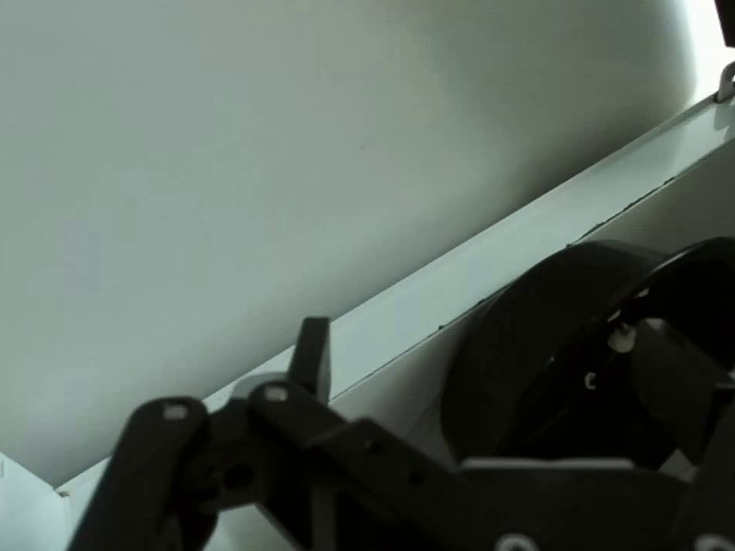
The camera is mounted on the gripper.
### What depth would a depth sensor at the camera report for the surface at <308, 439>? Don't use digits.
Nine centimetres.

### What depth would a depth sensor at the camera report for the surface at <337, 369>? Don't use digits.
Twenty-seven centimetres.

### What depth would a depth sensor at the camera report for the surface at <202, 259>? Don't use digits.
Twenty-five centimetres.

